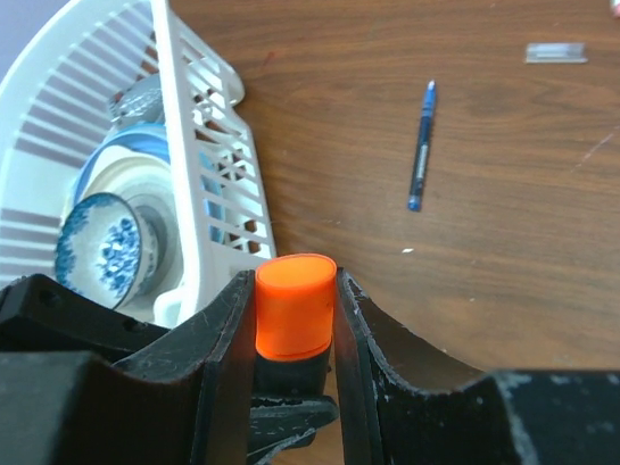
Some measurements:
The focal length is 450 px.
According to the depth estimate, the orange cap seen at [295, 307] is 5 inches from the camera.
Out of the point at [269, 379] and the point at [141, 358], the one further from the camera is the point at [269, 379].
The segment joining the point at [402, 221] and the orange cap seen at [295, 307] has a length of 11 inches.
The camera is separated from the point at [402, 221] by 16 inches.
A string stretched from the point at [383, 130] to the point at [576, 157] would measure 6 inches.
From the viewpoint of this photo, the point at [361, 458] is 3 inches away.
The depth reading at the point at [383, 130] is 17 inches.
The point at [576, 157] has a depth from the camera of 14 inches.
